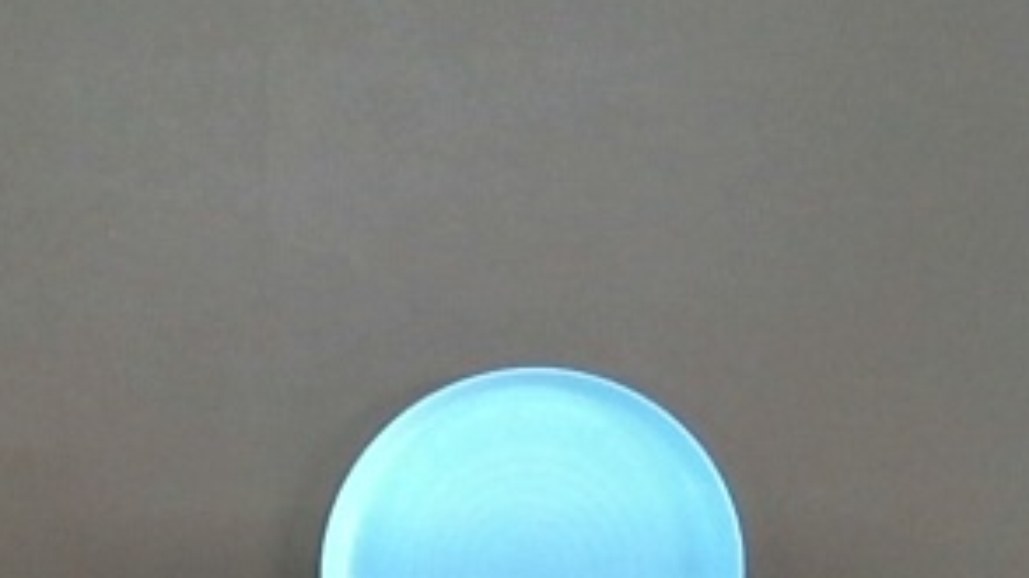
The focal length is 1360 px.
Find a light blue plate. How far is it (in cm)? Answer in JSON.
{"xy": [533, 558], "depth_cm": 60.2}
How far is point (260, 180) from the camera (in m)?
0.586
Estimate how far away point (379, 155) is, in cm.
58.3
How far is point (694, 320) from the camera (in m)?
0.591
